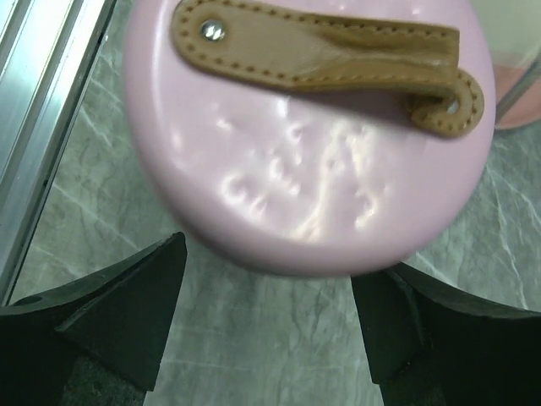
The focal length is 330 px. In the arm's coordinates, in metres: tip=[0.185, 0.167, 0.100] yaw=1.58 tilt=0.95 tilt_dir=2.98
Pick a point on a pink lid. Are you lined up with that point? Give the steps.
Pink lid: at (292, 183)
Going straight down, the gripper lands at: (264, 242)
Error right in the picture ≈ -0.008 m (measured in the arm's xy plane; from this camera angle, the point appears right of the landing spot)
Error up in the picture ≈ 0.018 m
Picture right, in the arm's axes = (cos(yaw), sin(yaw)) = (cos(1.58), sin(1.58)) = (-0.009, 1.000)
Picture up, in the arm's axes = (-sin(yaw), cos(yaw)) = (-1.000, -0.009)
Move = error right × picture right + error up × picture up = -0.008 × (-0.009, 1.000) + 0.018 × (-1.000, -0.009) = (-0.018, -0.008) m
New position = tip + move = (0.185, 0.167) + (-0.018, -0.008) = (0.167, 0.159) m
Length of the move = √((-0.018)² + (-0.008)²) = 0.01970 m
Lined up (within 0.02 m)? 0.01970 < 0.02, so yes
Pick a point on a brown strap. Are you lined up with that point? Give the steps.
Brown strap: at (275, 46)
Going straight down, the gripper lands at: (264, 242)
Error right in the picture ≈ -0.012 m (measured in the arm's xy plane; from this camera angle, the point appears right of the landing spot)
Error up in the picture ≈ 0.049 m
Picture right, in the arm's axes = (cos(yaw), sin(yaw)) = (cos(1.58), sin(1.58)) = (-0.009, 1.000)
Picture up, in the arm's axes = (-sin(yaw), cos(yaw)) = (-1.000, -0.009)
Move = error right × picture right + error up × picture up = -0.012 × (-0.009, 1.000) + 0.049 × (-1.000, -0.009) = (-0.049, -0.012) m
New position = tip + move = (0.185, 0.167) + (-0.049, -0.012) = (0.136, 0.155) m
Length of the move = √((-0.049)² + (-0.012)²) = 0.050 m
Lined up (within 0.02 m)? 0.050 ≥ 0.02, so no
